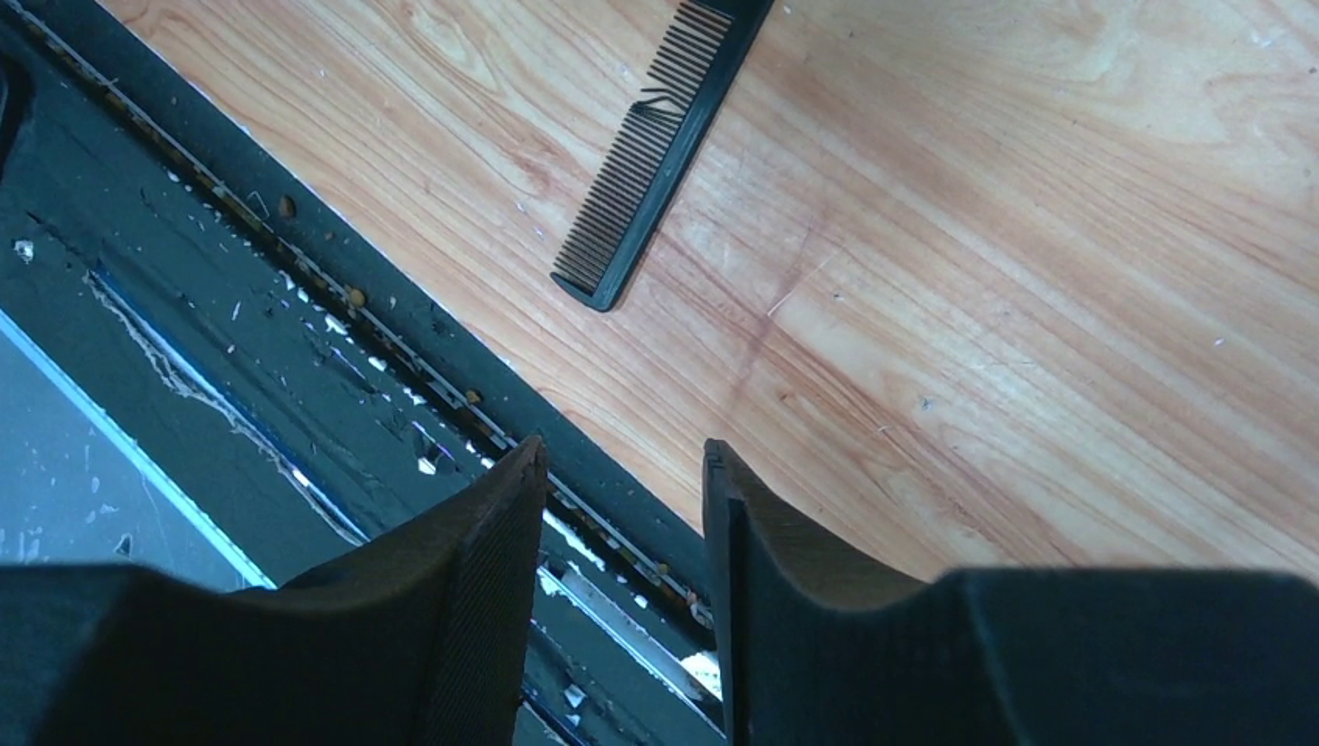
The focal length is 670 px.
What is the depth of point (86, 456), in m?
0.312
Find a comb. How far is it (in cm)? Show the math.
Position in the image: (694, 45)
Edge pixels: (622, 124), (692, 159)
Apparent size = √((692 − 622)² + (159 − 124)²) = 78 px
Actual size ≈ 2.4 cm
Depth = focal length × actual size / apparent size = 670 × 2.4 / 78 = 20.6 cm
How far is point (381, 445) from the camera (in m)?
0.255
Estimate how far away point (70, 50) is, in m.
0.288
